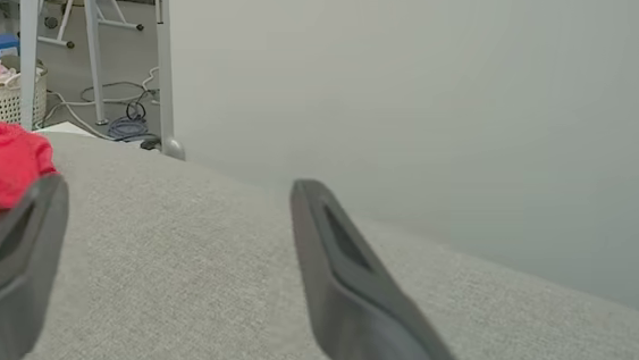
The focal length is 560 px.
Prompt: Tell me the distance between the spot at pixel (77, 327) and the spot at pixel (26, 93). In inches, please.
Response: About 42.8 inches.

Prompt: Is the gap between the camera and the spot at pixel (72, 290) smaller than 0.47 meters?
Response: Yes.

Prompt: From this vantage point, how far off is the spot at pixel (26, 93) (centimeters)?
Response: About 119.1 centimeters.

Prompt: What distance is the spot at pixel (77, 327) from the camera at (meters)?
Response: About 0.296 meters.

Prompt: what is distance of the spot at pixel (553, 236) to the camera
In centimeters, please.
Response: About 62.7 centimeters.

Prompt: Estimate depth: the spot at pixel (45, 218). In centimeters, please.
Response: About 9.0 centimeters.

